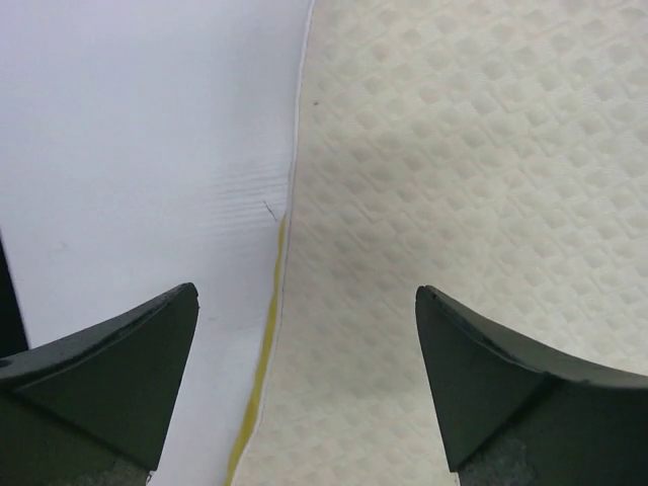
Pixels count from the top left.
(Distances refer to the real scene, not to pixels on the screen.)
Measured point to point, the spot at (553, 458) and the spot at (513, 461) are 13 mm apart.
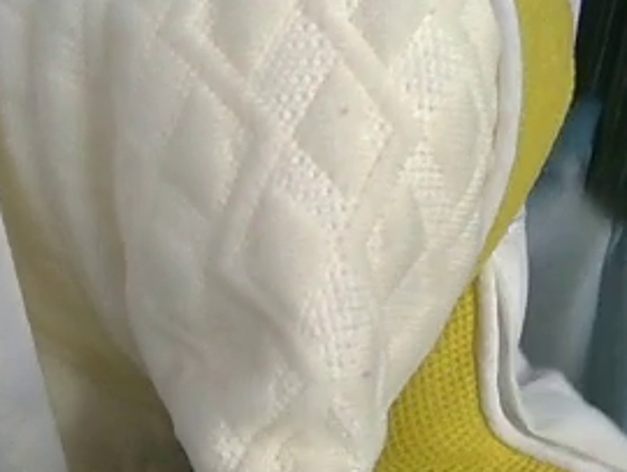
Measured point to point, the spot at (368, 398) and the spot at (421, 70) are 37 mm apart.
